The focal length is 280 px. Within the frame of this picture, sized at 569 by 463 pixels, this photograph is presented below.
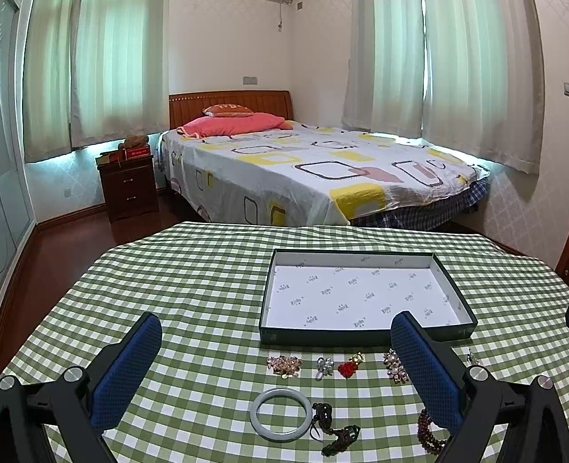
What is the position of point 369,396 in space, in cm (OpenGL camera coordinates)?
(10.4, -19.7, -28.2)

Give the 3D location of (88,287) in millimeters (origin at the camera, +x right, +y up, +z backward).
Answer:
(-395, -111, -450)

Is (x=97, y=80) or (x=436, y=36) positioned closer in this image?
(x=436, y=36)

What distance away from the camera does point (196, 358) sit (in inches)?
13.10

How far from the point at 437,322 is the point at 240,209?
897 mm

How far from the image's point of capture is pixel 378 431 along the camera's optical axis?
0.236 metres

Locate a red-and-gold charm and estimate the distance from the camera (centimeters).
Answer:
(351, 366), 31.6 centimeters

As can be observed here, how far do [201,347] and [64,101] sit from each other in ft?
7.611

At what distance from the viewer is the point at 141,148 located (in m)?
1.933

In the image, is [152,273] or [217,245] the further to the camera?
[217,245]

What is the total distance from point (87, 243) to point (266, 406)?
6.356ft

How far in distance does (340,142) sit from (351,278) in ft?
4.276

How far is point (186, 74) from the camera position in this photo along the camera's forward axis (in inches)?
86.73

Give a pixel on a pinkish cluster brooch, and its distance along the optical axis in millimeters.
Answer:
[284,366], 325 millimeters

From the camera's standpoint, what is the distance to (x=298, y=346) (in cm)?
36.0

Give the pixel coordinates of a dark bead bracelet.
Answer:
(427,433)

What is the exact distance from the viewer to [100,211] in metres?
2.131

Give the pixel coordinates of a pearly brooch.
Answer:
(392, 364)

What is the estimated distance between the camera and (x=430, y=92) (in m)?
1.597

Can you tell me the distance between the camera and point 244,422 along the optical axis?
0.252 m

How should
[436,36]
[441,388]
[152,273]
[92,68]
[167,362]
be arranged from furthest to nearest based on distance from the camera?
[92,68]
[436,36]
[152,273]
[167,362]
[441,388]
